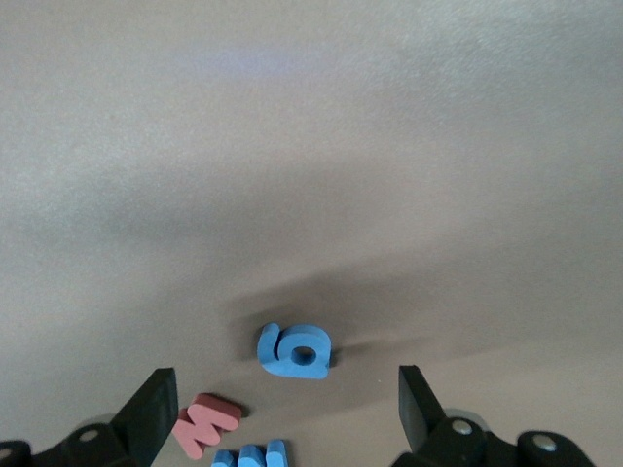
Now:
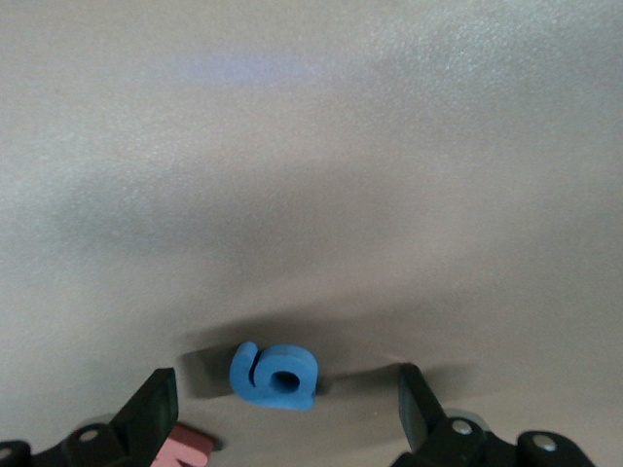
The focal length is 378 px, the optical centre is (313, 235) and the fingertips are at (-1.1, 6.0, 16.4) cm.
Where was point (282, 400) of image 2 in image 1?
[302, 370]
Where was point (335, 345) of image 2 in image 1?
[345, 322]
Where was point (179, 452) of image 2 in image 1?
[214, 418]
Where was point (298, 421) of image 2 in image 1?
[315, 388]
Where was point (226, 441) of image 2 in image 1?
[253, 408]
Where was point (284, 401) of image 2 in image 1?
[303, 371]
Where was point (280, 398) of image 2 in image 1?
[300, 369]
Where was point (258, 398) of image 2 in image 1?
[281, 369]
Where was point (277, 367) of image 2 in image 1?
[297, 343]
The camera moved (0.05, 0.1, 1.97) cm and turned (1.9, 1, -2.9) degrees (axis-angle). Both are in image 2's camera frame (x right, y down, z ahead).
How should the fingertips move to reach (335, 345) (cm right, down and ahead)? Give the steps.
In image 1: (345, 322)
Lens distortion: small
Corrected for the turn = (345, 322) rotated by (-1.9, -1, 2.9) degrees = (334, 337)
Parallax in y = 337 - 345 = -8 px, too small to triangulate
Depth by eye ≈ 14.4 cm
Right of the camera = (x - centre x) × depth / focal length = (335 - 313) × 14.4 / 378 = 0.8 cm
Down from the camera = (y - centre y) × depth / focal length = (345 - 235) × 14.4 / 378 = 4.2 cm
Offset = (right, down, depth) - fingertips = (0.8, 4.2, 14.4) - (-1.1, 6.0, 16.4) = (1.9, -1.8, -2.0) cm
Between the fingers? no
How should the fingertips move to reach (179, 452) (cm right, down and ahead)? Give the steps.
In image 1: (214, 418)
Lens distortion: small
Corrected for the turn = (214, 418) rotated by (-1.9, -1, 2.9) degrees = (196, 429)
Parallax in y = 429 - 452 = -23 px
Pixels from centre = 429 - 235 = 194 px
Depth = (focal length × move down - pixels from centre × move ahead) / parallax = (378 × 0.1 - 194 × 1.97) / (-23) = (37.8 - 382.18) / (-23) = -344.38 / (-23) = 15.0 cm
Right of the camera ≈ -5.4 cm
Down from the camera ≈ 8.8 cm
Offset = (right, down, depth) - fingertips = (-5.4, 8.8, 15.0) - (-1.1, 6.0, 16.4) = (-4.3, 2.8, -1.4) cm
Between the fingers? no
